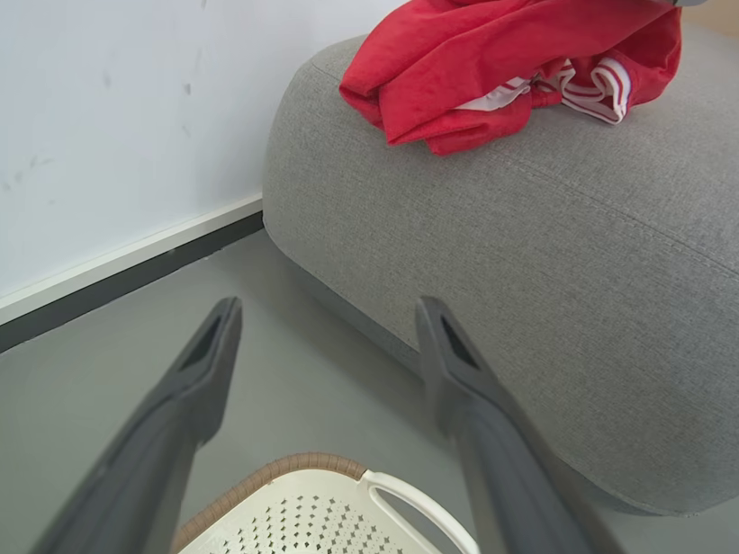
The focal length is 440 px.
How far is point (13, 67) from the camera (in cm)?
36.8
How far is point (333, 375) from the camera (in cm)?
55.7
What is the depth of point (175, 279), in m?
0.625
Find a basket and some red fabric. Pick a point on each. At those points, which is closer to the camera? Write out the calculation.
Basket: at (302, 536), depth ≈ 37.9 cm
Red fabric: at (527, 14), depth ≈ 30.2 cm
Compare the depths: 30.2 < 37.9
Closer to the camera: red fabric
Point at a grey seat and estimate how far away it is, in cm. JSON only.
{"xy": [638, 251], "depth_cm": 31.0}
